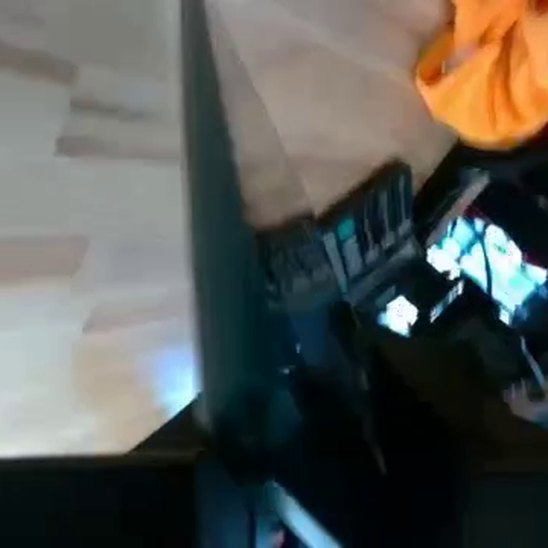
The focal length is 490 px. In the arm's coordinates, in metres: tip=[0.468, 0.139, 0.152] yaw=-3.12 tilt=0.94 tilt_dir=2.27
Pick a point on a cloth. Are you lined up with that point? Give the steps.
Cloth: pixel (493, 73)
Going straight down, the gripper lands at: (31, 29)
Offset right in the picture ≈ 0.262 m
Offset up in the picture ≈ -0.118 m
Picture right, in the arm's axes = (cos(yaw), sin(yaw)) = (cos(-3.12), sin(-3.12)) = (-1.000, -0.022)
Picture up, in the arm's axes = (-sin(yaw), cos(yaw)) = (0.022, -1.000)
Move = offset right × picture right + offset up × picture up = 0.262 × (-1.000, -0.022) + (-0.118) × (0.022, -1.000) = (-0.265, 0.112) m
Goal = tip + move = (0.468, 0.139) + (-0.265, 0.112) = (0.203, 0.251) m
Distance to move = √((-0.265)² + 0.112²) = 0.288 m
Lined up (within 0.02 m)? 0.288 ≥ 0.02, so no
